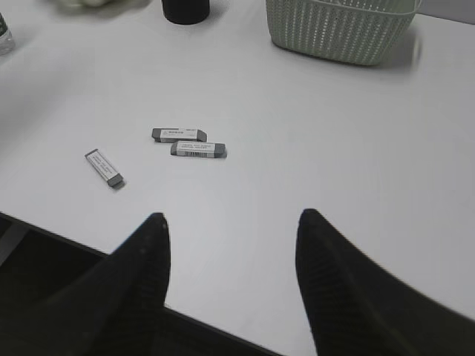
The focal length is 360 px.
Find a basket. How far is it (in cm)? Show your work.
Location: (352, 31)
Opposite edges: (270, 32), (403, 32)
Span in the image = 403 - 270 = 133 px
True span: about 17.5 cm
Depth = focal length * true span / span in the image = 360 * 17.5 / 133 = 47.4 cm
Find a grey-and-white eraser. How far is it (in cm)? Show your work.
Location: (162, 135)
Opposite edges: (152, 135), (206, 135)
Span in the image = 206 - 152 = 54 px
True span: about 6.3 cm
Depth = focal length * true span / span in the image = 360 * 6.3 / 54 = 42.0 cm
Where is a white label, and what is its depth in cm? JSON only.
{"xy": [96, 159], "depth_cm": 40.8}
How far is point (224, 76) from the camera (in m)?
0.504
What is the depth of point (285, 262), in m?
0.347
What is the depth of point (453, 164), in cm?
41.8
